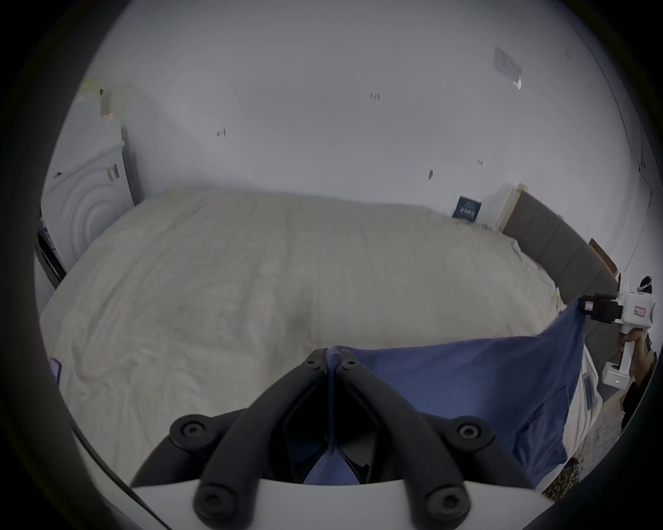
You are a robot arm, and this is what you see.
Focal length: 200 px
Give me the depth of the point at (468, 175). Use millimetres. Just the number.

784

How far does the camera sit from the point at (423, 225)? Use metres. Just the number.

0.721

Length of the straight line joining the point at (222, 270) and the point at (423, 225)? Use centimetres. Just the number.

71.3

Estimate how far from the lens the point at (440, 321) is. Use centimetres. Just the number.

37.6

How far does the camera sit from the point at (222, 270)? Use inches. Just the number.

15.7

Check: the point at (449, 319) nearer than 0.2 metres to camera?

No.

